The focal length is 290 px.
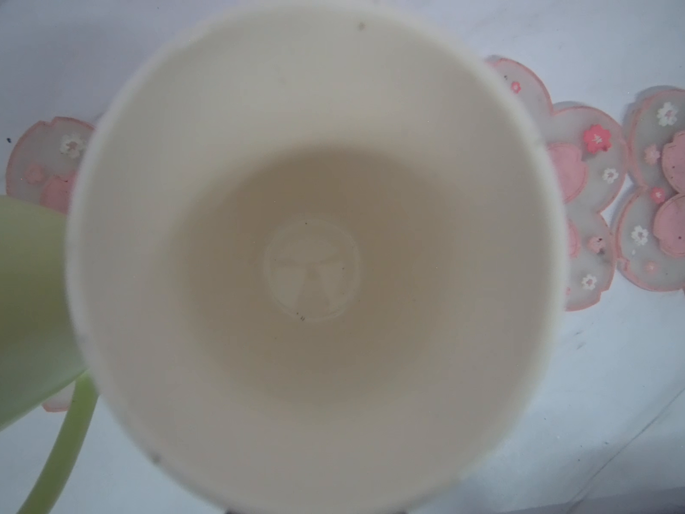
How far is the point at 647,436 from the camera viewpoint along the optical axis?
21.0cm

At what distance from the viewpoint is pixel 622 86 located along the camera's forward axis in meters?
0.201

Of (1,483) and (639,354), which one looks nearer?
(1,483)

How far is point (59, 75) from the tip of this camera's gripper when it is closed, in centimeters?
22.1

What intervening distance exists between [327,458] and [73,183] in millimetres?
193

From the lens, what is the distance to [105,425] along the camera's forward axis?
0.517 feet

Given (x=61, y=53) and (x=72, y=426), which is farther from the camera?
(x=61, y=53)

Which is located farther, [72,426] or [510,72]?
[510,72]

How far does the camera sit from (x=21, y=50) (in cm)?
14.6

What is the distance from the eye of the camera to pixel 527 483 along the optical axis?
0.198 m

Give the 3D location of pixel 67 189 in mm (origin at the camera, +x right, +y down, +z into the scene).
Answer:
(-159, -36, 150)

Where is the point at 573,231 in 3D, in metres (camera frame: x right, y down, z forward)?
(0.144, -0.015, 0.197)

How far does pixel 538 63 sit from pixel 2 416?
29.6 cm

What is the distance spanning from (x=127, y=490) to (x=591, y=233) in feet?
1.049

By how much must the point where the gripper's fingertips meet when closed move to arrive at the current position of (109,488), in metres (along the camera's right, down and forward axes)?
(-0.126, 0.079, 0.064)

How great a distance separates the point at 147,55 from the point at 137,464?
0.741 feet

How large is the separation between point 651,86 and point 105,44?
34.1 cm

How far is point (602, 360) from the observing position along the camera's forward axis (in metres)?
0.204

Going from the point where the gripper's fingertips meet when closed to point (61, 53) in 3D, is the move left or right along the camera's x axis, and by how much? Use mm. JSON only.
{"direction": "left", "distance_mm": 154}

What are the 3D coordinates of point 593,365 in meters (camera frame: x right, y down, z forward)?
(0.159, 0.065, 0.203)

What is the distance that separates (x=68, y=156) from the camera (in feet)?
0.495

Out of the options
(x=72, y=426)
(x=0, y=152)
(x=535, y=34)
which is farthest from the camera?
(x=535, y=34)

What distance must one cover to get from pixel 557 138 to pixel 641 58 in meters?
0.077

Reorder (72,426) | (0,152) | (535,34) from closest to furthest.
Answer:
1. (72,426)
2. (0,152)
3. (535,34)

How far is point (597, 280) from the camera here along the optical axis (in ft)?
0.659

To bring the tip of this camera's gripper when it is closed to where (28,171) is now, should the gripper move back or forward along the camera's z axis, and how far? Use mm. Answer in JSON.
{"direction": "forward", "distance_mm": 53}

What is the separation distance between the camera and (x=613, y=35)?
0.200 metres
